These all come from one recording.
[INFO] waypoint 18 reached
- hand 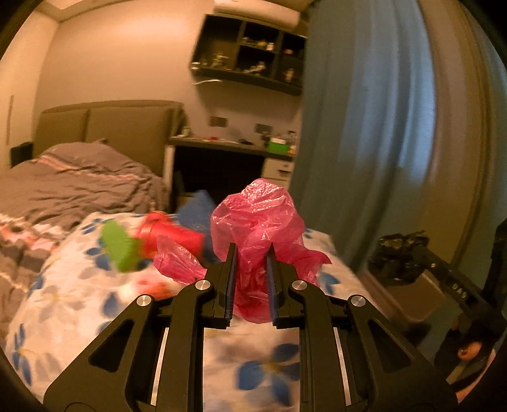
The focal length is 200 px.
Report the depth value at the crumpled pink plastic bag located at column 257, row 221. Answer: 12.0 cm
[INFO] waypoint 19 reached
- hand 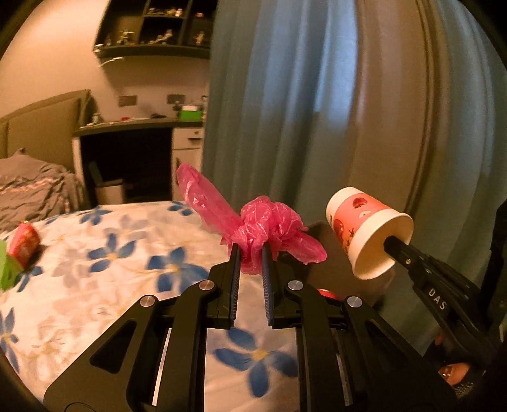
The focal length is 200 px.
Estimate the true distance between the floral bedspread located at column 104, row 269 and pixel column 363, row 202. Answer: 35.6 cm
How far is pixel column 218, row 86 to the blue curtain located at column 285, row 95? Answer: 59.6 cm
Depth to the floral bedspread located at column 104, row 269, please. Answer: 22.6 cm
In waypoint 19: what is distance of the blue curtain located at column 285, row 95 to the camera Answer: 59.8 cm
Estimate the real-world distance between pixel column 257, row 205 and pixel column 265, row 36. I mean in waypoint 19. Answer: 84.8 cm
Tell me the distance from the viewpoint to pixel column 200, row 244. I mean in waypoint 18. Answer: 25.9 cm
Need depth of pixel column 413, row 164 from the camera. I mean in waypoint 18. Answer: 53.1 cm
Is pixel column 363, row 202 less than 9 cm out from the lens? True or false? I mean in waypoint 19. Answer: False
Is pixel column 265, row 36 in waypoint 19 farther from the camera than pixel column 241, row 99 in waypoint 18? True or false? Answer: False
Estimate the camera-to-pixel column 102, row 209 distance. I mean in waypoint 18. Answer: 70.8 cm
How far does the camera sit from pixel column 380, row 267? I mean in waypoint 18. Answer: 20.7 cm
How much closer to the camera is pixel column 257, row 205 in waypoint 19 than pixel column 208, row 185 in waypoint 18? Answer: 152.4 cm
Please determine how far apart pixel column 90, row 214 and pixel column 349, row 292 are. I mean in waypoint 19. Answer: 65.5 cm
